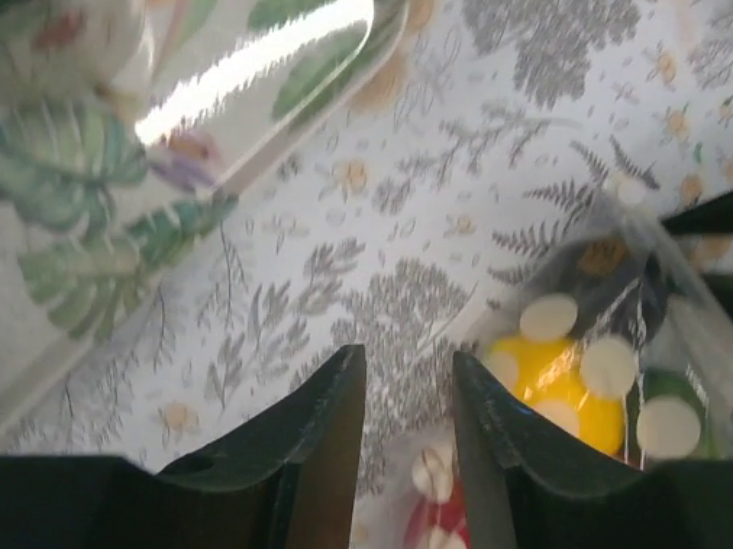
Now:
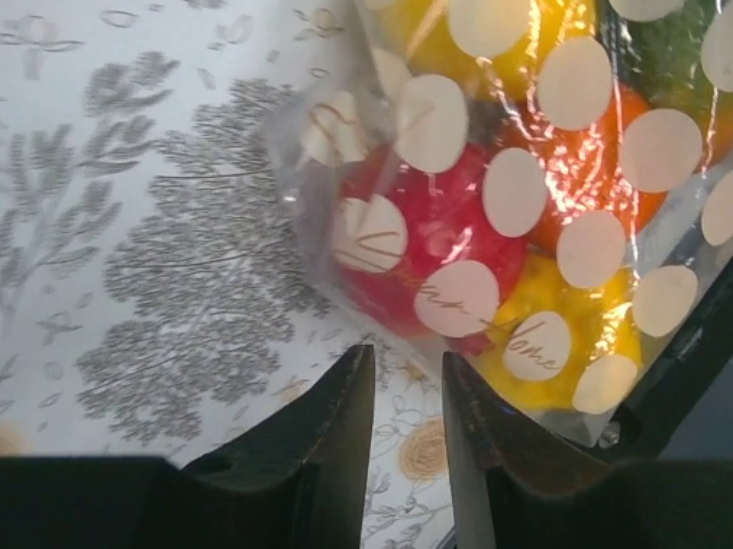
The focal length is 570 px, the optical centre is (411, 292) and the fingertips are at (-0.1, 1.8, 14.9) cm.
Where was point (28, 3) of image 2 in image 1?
[285, 208]
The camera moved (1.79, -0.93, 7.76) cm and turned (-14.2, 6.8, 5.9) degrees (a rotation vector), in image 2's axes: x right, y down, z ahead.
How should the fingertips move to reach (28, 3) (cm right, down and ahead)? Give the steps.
Match in image 1: (285, 208)
Lens distortion: small
With the camera's turn undone = (285, 208) rotated by (14.2, -6.8, -5.9) degrees = (183, 68)
Parallax in x = 183 - 28 = 155 px
Pixels from centre = 183 - 411 = -228 px
Depth = (focal length × move right - pixels from centre × move ahead) / parallax = (570 × 1.79 - (-228) × 7.76) / 155 = (1020.3 - (-1769.28)) / 155 = 2789.58 / 155 = 18.0 cm
Right of the camera ≈ -12.3 cm
Down from the camera ≈ -9.3 cm
From the fingertips = (right, down, depth) - fingertips = (-12.3, -9.3, 18.0) - (-0.1, 1.8, 14.9) = (-12.2, -11.1, 3.1) cm
Would closing now pinch that exact spot? no
